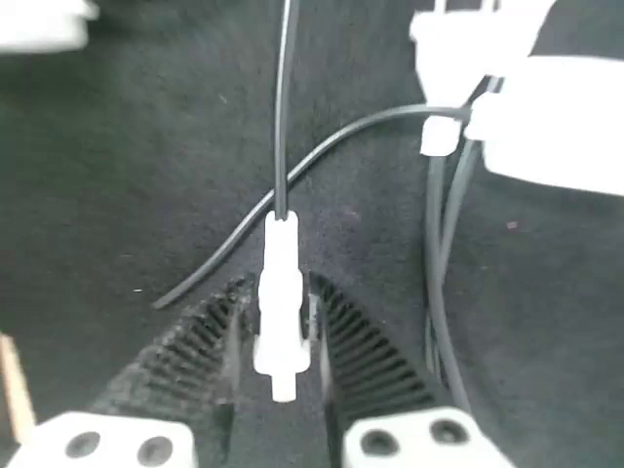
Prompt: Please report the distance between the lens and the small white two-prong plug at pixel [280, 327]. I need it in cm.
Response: 11.6 cm

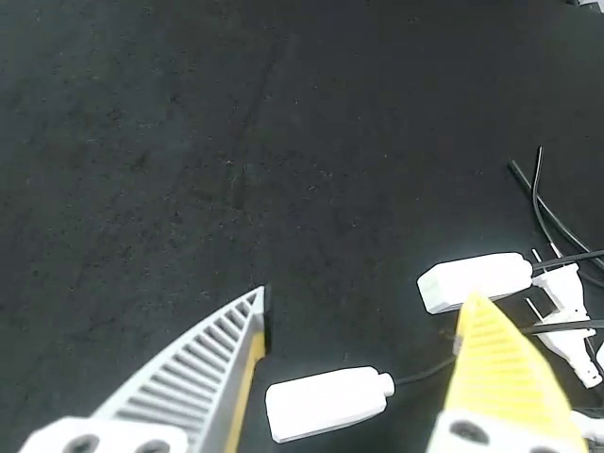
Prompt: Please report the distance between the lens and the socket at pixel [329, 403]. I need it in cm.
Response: 17.3 cm

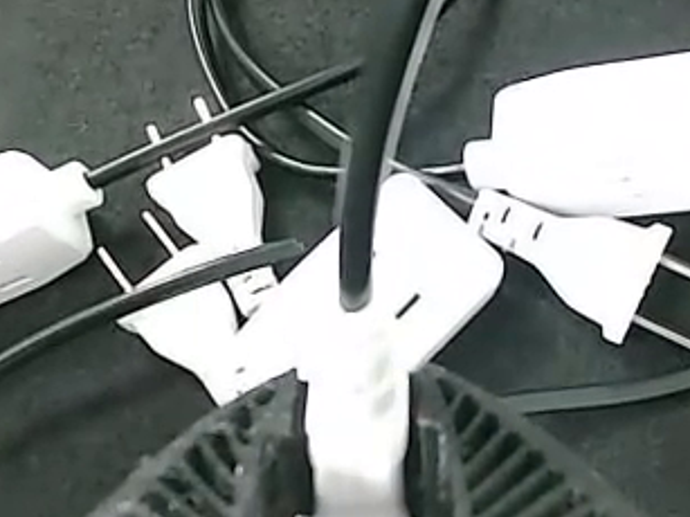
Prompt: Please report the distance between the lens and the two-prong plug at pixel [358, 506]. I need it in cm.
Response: 12.7 cm

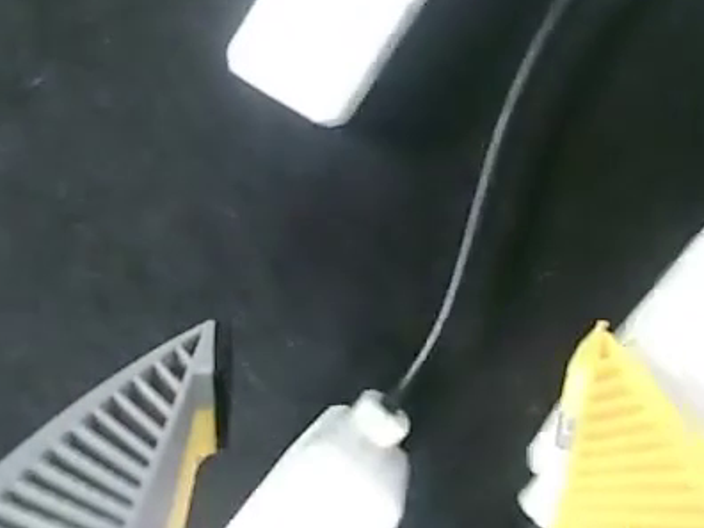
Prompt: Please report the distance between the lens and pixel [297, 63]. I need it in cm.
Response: 12.1 cm

